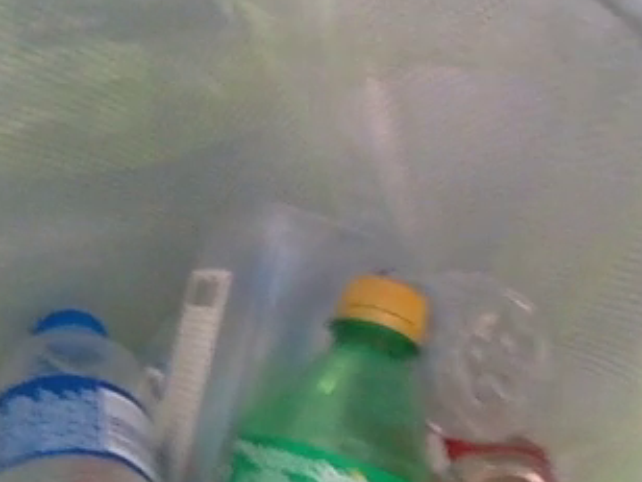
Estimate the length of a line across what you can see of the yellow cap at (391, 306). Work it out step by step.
Actual size ≈ 2.8 cm
Edge pixels: (345, 292), (427, 318)
Size in the image = √((427 - 345)² + (318 - 292)²) = 86 px
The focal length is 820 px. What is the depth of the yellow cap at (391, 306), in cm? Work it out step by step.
Distance from the camera = focal length · actual size / size in the image = 820 · 2.8 / 86 = 26.7 cm
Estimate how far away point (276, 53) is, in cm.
27.1
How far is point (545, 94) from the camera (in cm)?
23.7
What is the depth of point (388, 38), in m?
0.259
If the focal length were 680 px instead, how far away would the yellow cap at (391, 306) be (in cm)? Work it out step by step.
Distance from the camera = focal length · actual size / size in the image = 680 · 2.8 / 86 = 22.1 cm
